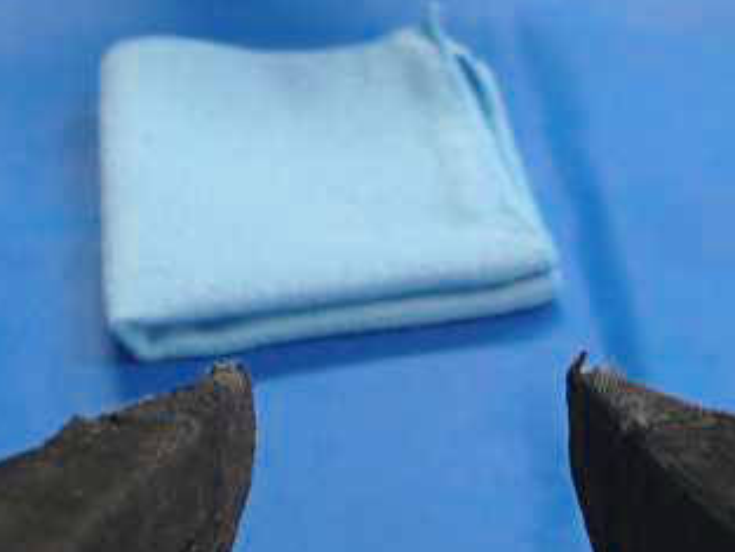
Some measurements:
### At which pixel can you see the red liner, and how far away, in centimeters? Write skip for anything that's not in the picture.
skip

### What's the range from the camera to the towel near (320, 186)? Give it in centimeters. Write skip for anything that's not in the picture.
50.5 centimetres.

